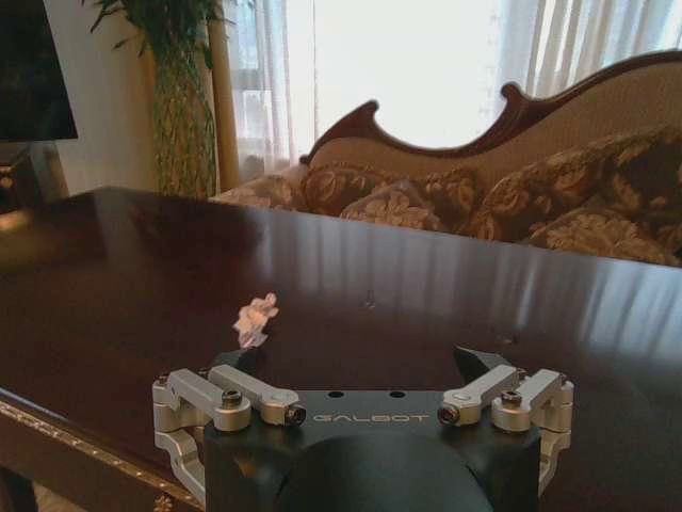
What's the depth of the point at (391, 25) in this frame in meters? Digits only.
2.20
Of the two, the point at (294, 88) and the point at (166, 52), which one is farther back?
point at (294, 88)
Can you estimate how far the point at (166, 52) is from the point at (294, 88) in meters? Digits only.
0.83
